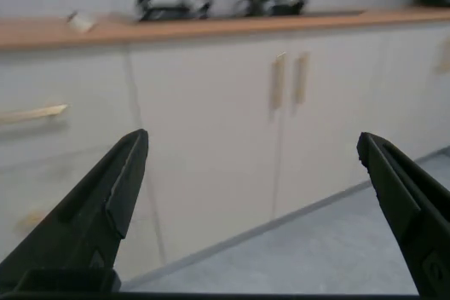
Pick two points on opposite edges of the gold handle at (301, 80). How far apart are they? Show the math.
Real span ≈ 15.2 cm
Edge pixels: (299, 104), (304, 53)
Span in the image = √((304 − 299)² + (104 − 53)²) = 51 px
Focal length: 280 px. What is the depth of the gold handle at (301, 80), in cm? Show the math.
Distance = focal length × real span ÷ span in the image = 280 × 15.2 ÷ 51 = 83.5 cm
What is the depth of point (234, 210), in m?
0.948
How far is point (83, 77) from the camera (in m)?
0.533
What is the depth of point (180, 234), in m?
0.872
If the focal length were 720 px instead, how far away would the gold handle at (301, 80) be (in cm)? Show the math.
Distance = focal length × real span ÷ span in the image = 720 × 15.2 ÷ 51 = 214.6 cm
